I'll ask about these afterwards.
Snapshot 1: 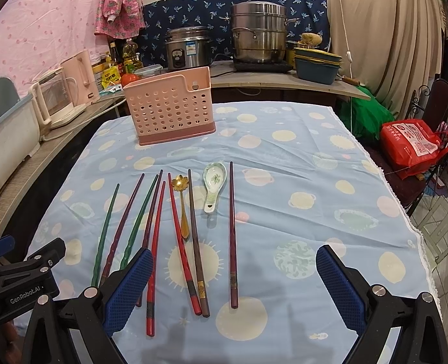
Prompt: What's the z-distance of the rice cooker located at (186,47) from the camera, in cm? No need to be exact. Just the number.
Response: 84

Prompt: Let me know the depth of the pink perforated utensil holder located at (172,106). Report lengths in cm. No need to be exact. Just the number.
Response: 39

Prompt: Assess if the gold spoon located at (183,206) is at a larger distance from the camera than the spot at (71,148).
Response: no

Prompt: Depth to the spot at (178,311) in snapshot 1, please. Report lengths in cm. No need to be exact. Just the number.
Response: 17

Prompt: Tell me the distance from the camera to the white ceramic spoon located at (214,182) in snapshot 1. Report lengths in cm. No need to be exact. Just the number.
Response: 32

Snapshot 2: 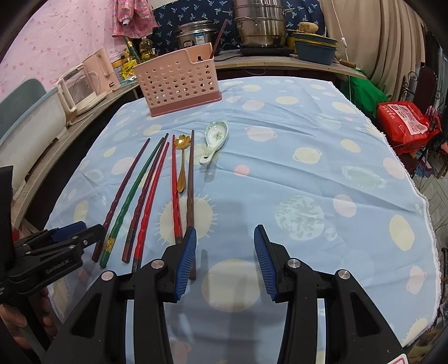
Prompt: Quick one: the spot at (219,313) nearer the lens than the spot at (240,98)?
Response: yes

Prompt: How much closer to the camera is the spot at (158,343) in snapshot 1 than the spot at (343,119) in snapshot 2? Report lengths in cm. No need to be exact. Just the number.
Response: 11

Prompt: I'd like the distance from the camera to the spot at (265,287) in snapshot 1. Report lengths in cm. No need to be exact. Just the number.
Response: 19

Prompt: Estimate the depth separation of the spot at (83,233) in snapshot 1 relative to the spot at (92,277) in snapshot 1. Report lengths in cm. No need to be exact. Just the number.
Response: 5

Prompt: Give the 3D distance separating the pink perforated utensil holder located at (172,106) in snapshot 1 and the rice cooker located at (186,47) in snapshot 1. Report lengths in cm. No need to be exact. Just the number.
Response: 70

